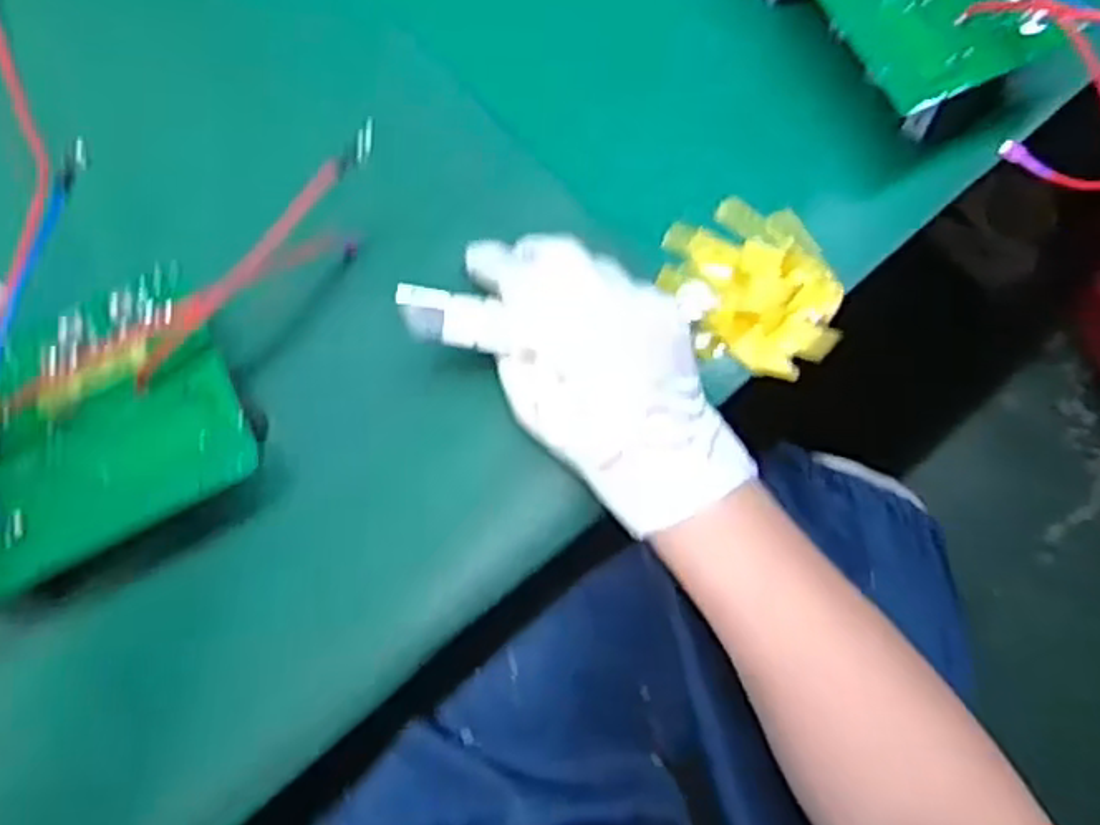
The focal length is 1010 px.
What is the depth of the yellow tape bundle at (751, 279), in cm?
50.7
